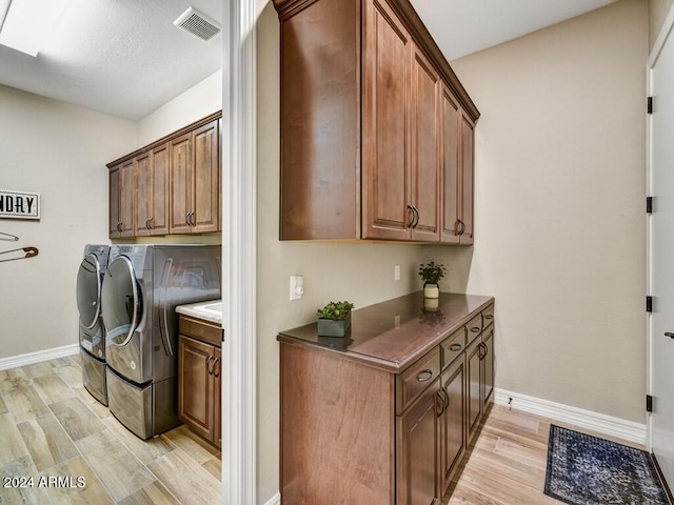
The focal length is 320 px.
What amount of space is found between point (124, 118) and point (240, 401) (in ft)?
14.3

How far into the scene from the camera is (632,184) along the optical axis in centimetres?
208

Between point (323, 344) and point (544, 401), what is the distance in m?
2.07

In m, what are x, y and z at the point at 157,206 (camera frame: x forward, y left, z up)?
(3.10, 1.75, 0.45)

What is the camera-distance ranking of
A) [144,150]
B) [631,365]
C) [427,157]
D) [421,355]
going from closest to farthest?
[421,355] < [427,157] < [631,365] < [144,150]

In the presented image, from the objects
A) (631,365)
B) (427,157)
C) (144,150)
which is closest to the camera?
(427,157)

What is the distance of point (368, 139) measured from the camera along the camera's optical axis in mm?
1268

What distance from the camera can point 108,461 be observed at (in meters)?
1.91

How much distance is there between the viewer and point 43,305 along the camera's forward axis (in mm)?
3576

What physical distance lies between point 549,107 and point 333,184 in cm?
205

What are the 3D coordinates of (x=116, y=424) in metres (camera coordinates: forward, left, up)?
(2.30, 1.60, -1.25)

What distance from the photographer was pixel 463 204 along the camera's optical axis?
2396 mm

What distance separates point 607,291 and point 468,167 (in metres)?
1.29

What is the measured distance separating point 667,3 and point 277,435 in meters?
2.97

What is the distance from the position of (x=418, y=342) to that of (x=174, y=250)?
5.64ft

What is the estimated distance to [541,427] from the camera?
2.23 meters

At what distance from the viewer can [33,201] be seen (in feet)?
11.3

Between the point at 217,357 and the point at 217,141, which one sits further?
the point at 217,141

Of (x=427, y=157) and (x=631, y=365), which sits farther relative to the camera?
(x=631, y=365)

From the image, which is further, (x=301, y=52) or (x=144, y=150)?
(x=144, y=150)

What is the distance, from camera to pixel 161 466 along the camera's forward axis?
188 centimetres

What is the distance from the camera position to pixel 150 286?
2047mm

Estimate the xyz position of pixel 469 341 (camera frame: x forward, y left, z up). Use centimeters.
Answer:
(190, -79, -53)
